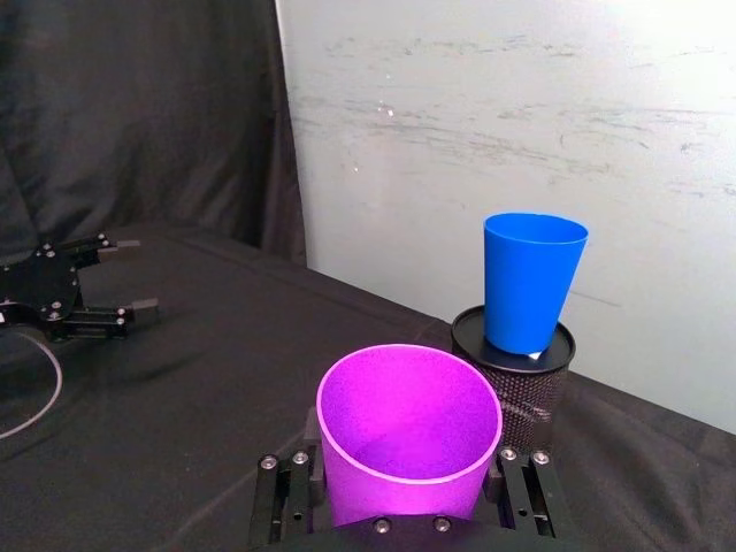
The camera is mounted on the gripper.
the blue cup longest visible dimension (cm): 9.5
